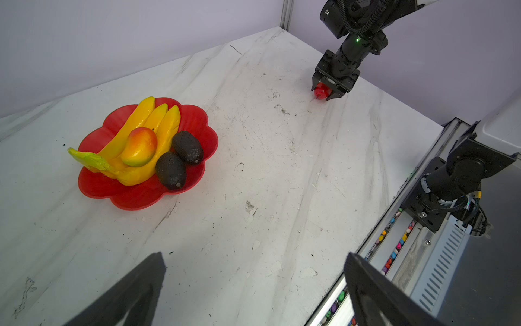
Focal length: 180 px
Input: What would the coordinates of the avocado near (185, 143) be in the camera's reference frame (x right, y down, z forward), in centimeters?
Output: -13.9, -3.2, 36.0
